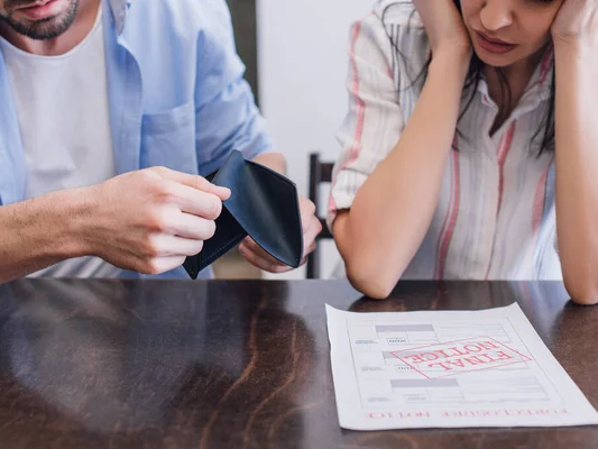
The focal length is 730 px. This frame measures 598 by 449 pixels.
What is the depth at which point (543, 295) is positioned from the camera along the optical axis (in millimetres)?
1075

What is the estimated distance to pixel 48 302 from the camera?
1.05 m

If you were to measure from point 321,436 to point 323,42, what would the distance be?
2069 millimetres

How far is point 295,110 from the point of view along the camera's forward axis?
2668mm

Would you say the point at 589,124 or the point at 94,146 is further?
the point at 94,146

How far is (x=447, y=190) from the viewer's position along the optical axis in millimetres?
1266

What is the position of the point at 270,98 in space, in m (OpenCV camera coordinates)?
(-0.10, -0.46, 2.66)

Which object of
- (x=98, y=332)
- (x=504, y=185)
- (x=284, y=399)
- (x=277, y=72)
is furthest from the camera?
(x=277, y=72)

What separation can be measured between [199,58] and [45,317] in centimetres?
64

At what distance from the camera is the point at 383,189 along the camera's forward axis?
115cm

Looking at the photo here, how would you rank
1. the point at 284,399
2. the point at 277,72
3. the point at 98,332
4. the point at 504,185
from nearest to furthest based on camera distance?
the point at 284,399 < the point at 98,332 < the point at 504,185 < the point at 277,72

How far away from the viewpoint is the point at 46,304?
1.04 meters

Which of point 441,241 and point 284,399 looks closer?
point 284,399

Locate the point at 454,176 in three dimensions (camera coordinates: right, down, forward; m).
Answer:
(0.27, -0.08, 1.26)

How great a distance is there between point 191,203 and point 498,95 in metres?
0.64

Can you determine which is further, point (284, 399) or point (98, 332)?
point (98, 332)

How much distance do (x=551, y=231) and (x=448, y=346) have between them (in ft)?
1.57

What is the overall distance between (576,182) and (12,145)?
952 millimetres

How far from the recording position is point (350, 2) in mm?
2557

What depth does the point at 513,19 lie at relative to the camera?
1.07 metres

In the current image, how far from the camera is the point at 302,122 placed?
105 inches

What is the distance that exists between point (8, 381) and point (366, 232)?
1.84 feet

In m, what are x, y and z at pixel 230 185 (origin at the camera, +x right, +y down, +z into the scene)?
(-0.09, -0.05, 0.95)
